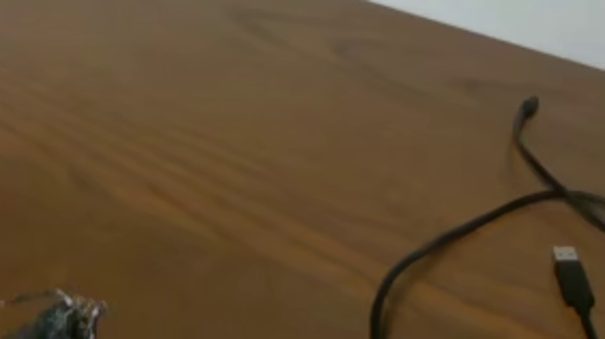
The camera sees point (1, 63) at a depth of 49cm.
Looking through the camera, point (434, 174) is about 42cm away.
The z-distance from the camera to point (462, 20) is 61cm.
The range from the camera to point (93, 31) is 54cm.
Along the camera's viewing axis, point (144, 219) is 37cm out.
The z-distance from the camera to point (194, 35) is 54cm.
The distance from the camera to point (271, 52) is 53cm.
